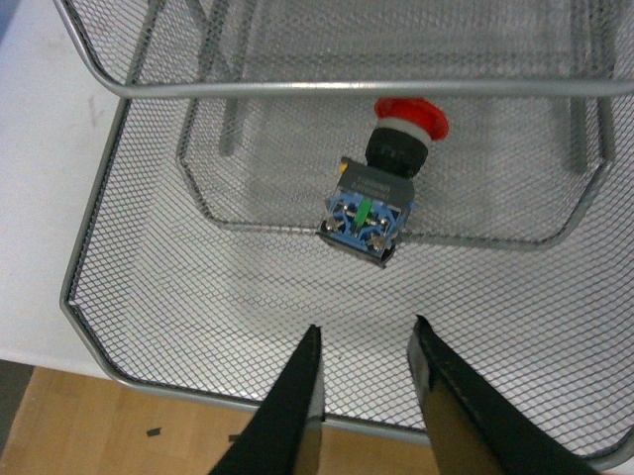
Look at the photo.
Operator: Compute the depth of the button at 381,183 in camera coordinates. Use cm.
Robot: 20.3 cm
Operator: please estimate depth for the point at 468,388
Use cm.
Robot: 7.5 cm
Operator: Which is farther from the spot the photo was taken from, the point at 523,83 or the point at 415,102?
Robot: the point at 415,102
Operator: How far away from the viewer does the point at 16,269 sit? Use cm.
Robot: 36.0 cm
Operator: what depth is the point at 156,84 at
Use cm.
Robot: 18.5 cm
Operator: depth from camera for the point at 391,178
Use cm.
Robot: 20.3 cm
